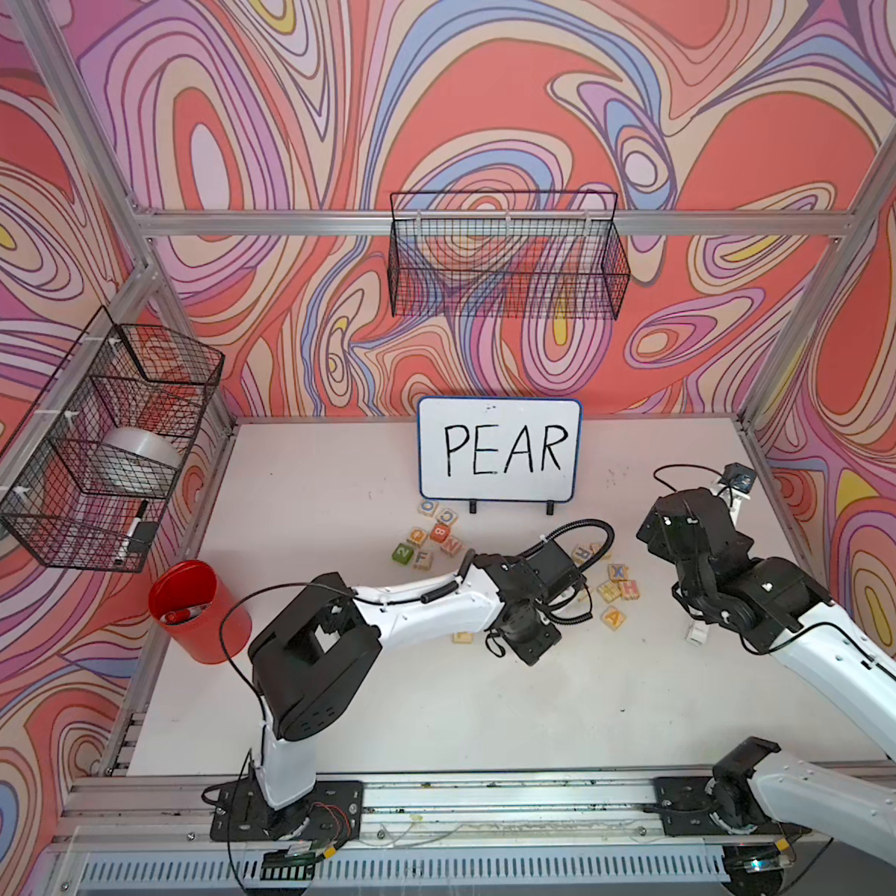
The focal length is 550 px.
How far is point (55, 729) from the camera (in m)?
0.744
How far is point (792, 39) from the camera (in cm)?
74.6
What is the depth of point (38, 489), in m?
0.675
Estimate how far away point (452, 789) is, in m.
0.777
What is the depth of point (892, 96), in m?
0.790
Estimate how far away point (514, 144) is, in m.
0.852
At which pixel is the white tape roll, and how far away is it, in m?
(131, 459), 0.712 m
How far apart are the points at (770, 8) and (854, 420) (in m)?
0.621
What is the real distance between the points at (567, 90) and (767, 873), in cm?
111.2
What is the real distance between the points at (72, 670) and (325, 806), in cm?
41.4
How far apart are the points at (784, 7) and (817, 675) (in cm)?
83.8
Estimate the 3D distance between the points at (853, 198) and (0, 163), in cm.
122.3
